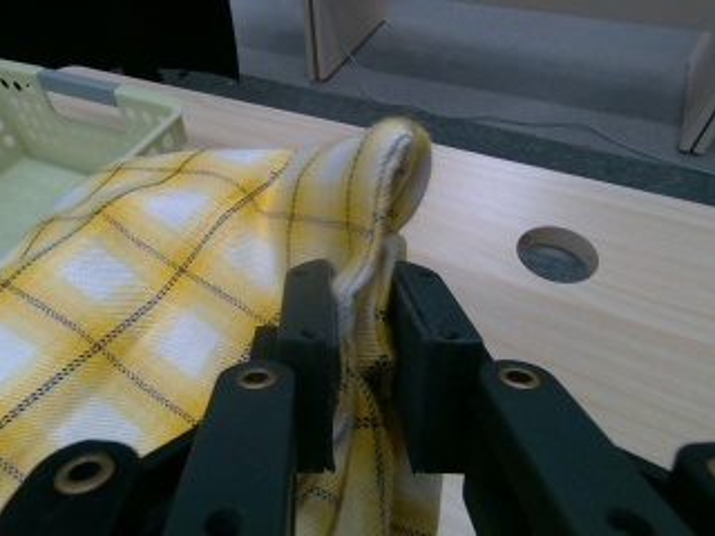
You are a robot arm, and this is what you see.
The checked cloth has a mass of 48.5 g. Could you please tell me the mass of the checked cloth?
48.5 g
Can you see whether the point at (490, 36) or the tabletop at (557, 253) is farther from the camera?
The point at (490, 36).
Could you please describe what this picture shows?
A black two-fingered gripper is pinching a yellow and white checked cloth above a light wooden tabletop, with a pale green plastic basket to the left.
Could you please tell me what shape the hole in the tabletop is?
It is round.
